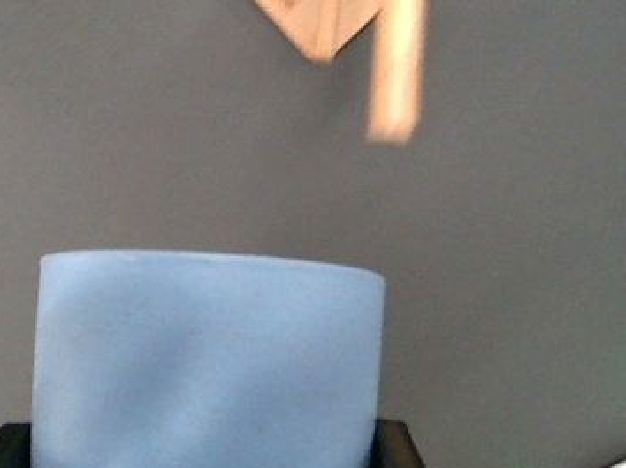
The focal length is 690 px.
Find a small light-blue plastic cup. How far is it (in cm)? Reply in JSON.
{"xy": [207, 380], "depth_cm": 11.8}
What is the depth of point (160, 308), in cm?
12.0
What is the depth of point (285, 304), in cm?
12.0
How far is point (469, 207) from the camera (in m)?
0.507
